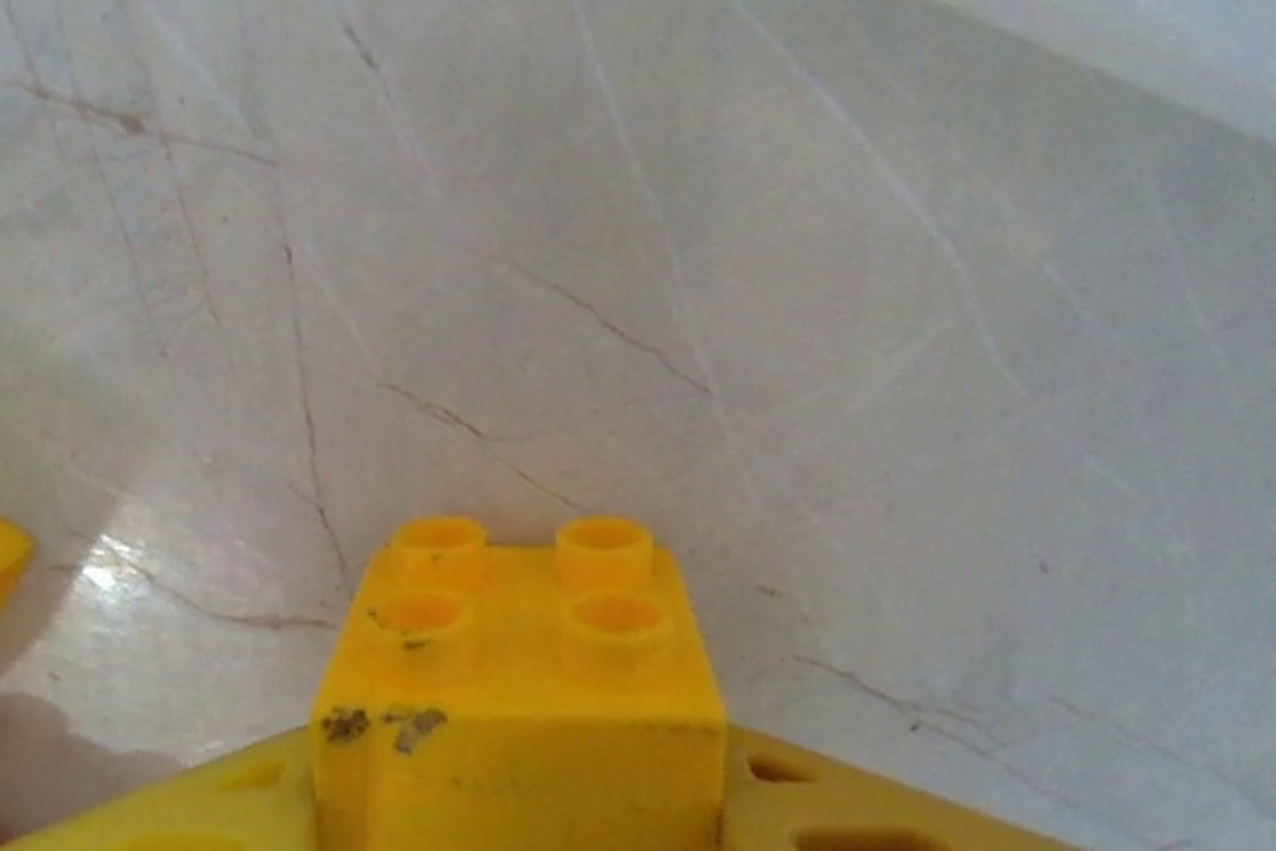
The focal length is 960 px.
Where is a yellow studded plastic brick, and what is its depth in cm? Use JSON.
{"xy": [518, 723], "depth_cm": 6.9}
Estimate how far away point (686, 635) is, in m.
0.081
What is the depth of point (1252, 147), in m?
0.087
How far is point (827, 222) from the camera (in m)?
0.091
